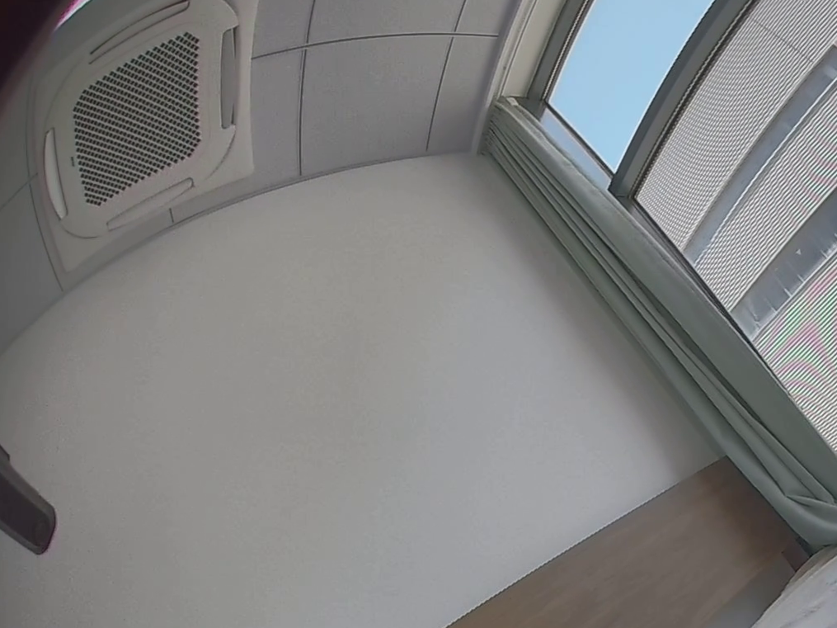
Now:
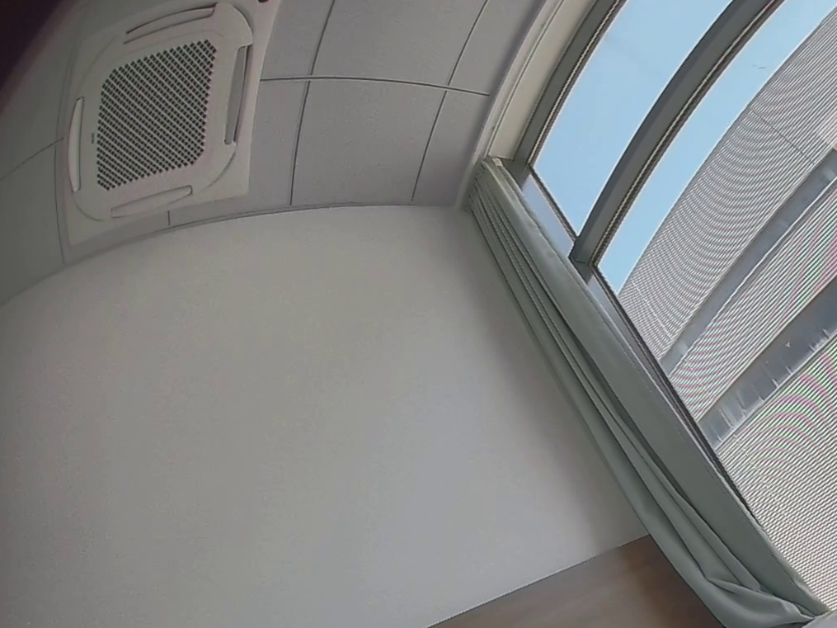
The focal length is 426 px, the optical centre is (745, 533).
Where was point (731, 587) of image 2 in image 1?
[807, 502]
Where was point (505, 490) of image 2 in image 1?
[586, 428]
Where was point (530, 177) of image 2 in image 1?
[547, 113]
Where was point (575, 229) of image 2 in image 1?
[608, 162]
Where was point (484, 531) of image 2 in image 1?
[574, 469]
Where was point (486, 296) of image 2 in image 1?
[525, 239]
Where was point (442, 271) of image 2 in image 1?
[475, 218]
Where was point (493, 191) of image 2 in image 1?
[514, 131]
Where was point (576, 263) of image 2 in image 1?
[618, 197]
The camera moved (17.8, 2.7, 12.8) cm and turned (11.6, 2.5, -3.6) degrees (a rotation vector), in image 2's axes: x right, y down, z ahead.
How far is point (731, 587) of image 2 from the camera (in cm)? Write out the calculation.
Same point in image 1: (807, 502)
Lens distortion: small
With the camera's turn undone = (807, 502) rotated by (-11.6, -2.5, 3.6) degrees = (788, 592)
Parallax in x = 788 - 731 = 57 px
Pixels from centre = 788 - 745 = 43 px
Depth = (focal length * move right - pixels from centre * move ahead) / parallax = (426 * 17.8 - 43 * 12.8) / 57 = (7582.8 - 550.4) / 57 = 7032.4 / 57 = 123.4 cm
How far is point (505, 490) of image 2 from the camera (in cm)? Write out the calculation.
Same point in image 1: (586, 428)
Lens distortion: too large to triangulate
Depth by eye ≈ 120.0 cm
